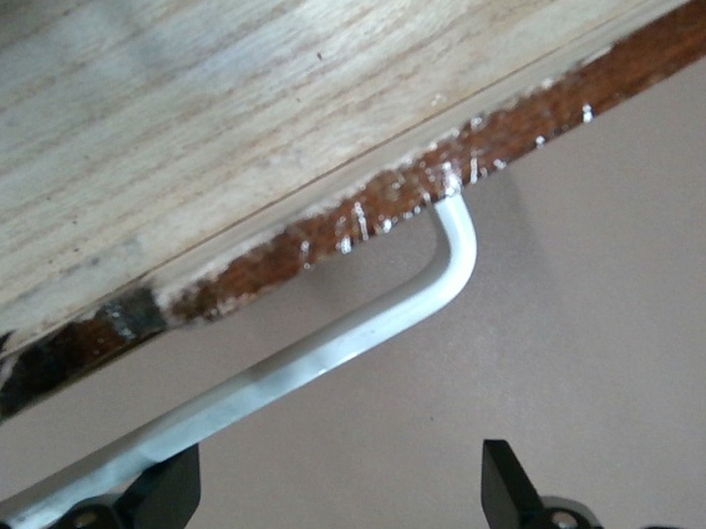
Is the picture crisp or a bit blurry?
A bit blurry
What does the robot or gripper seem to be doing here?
Probably gripping or reaching for a handle
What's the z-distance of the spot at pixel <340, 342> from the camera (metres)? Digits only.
0.129
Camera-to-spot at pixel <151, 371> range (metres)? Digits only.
0.273
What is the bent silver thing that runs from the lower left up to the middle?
A metal bar, like a handle
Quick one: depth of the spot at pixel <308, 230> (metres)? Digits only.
0.111
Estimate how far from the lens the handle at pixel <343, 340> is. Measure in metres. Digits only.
0.130
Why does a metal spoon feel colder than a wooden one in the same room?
Metal carries heat away from your hand faster than wood does.
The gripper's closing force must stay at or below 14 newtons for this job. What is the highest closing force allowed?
14 newtons
